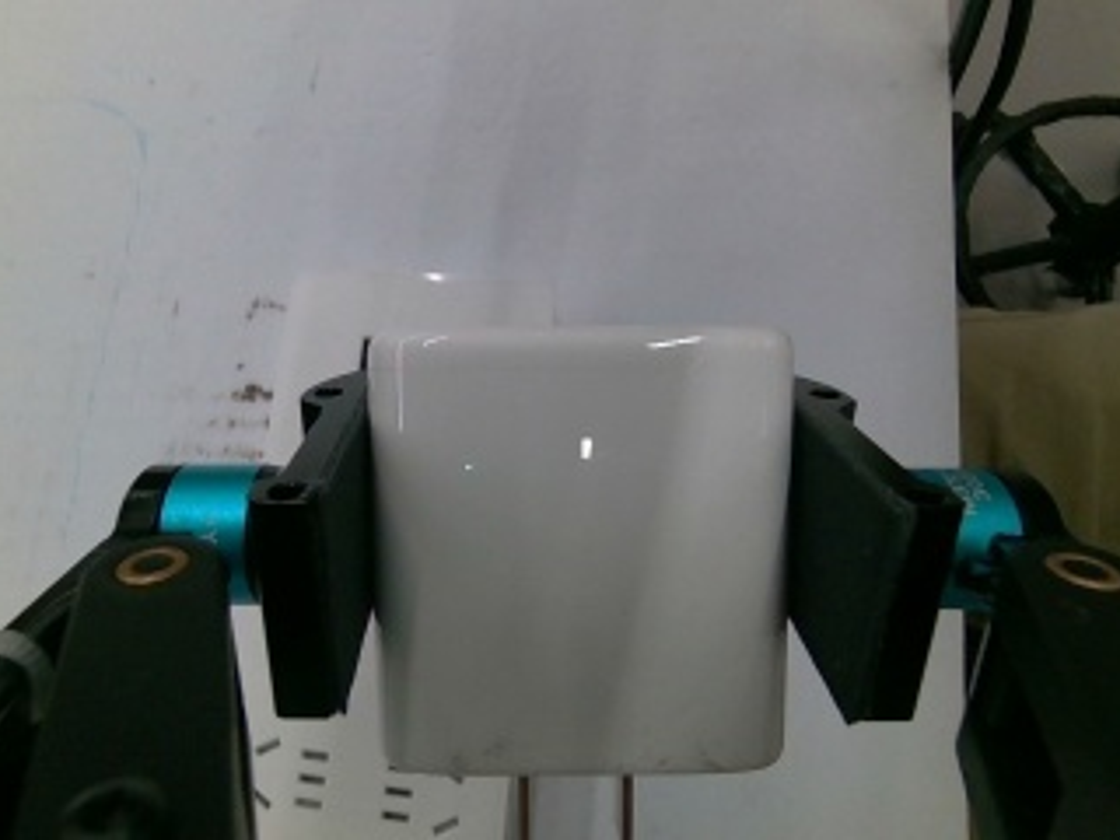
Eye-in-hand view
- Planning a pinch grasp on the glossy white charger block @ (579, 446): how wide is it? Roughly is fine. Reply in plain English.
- From the image, the width of the glossy white charger block @ (579, 446) is estimated at 4cm.
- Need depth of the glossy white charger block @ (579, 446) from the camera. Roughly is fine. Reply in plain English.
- Looking through the camera, the glossy white charger block @ (579, 446) is about 7cm away.
